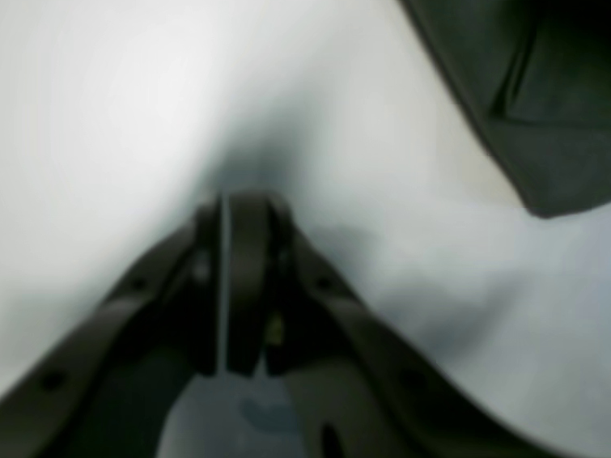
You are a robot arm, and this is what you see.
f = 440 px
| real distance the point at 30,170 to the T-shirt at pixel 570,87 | 0.185 metres |
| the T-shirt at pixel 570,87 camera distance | 0.157 metres |
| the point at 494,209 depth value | 0.175 metres |
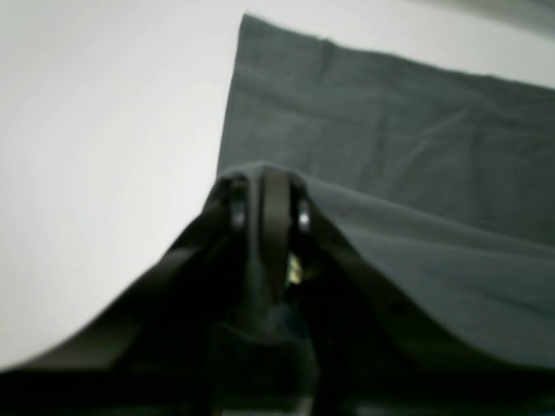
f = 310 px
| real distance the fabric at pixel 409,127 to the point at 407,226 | 0.091 metres |
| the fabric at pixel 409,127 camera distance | 0.267 metres |
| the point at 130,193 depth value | 0.193 metres |
